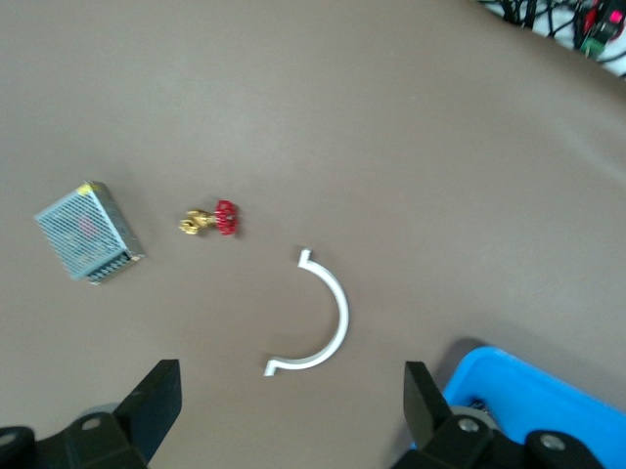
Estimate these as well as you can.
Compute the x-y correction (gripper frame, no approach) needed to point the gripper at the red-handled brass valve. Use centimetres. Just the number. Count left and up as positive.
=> +12.1, +5.7
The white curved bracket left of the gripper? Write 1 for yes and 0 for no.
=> 1
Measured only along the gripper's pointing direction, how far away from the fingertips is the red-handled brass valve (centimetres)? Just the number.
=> 37.0
